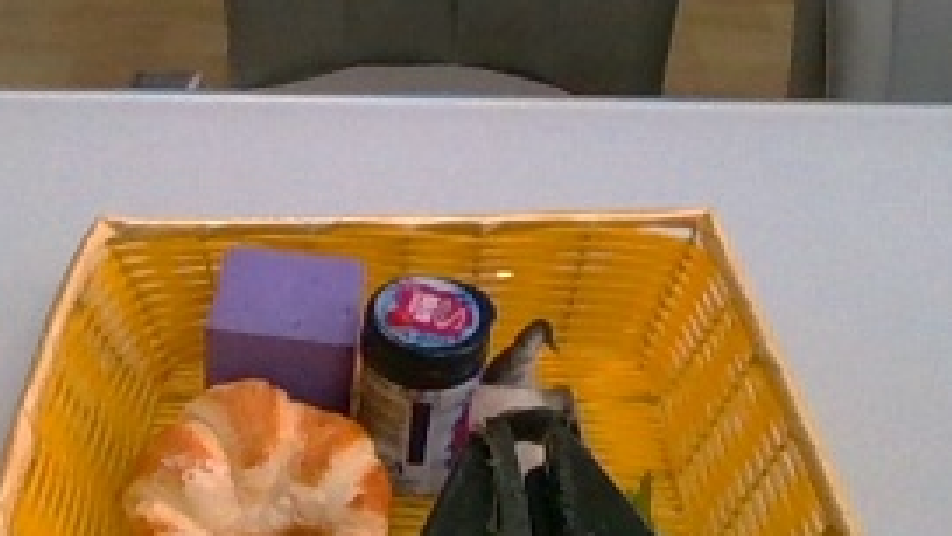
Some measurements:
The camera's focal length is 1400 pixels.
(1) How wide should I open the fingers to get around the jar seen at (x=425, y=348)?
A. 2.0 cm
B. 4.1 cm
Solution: B
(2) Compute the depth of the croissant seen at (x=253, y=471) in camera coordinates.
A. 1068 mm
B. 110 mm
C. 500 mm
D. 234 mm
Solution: C
